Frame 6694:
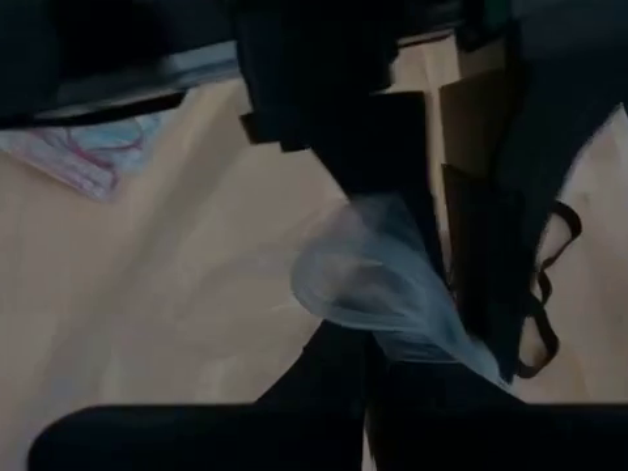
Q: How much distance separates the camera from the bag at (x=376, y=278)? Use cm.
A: 9 centimeters.
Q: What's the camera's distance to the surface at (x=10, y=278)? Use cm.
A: 33 centimeters.
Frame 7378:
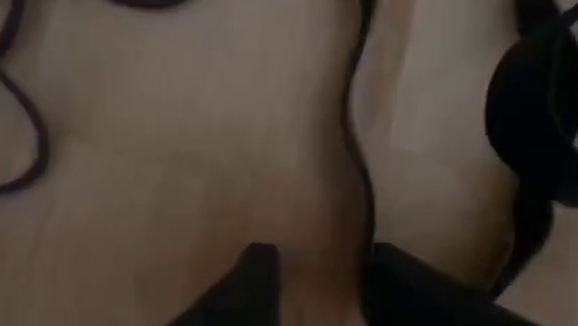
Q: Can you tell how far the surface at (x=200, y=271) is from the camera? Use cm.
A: 10 centimeters.
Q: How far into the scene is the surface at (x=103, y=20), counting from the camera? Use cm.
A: 10 centimeters.
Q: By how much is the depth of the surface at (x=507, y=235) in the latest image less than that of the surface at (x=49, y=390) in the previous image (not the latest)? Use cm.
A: 19 centimeters.
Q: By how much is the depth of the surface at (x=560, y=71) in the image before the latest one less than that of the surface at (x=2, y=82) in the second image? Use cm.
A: 3 centimeters.
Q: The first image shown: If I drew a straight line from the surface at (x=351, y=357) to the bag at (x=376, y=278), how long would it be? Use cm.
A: 2 centimeters.
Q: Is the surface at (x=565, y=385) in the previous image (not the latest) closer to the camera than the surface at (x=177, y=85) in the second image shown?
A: No.
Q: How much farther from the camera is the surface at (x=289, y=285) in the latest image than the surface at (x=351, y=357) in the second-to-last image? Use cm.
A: 3 centimeters.
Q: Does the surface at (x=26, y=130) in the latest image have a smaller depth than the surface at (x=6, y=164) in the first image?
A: Yes.
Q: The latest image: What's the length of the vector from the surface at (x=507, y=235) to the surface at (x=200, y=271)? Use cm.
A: 8 centimeters.
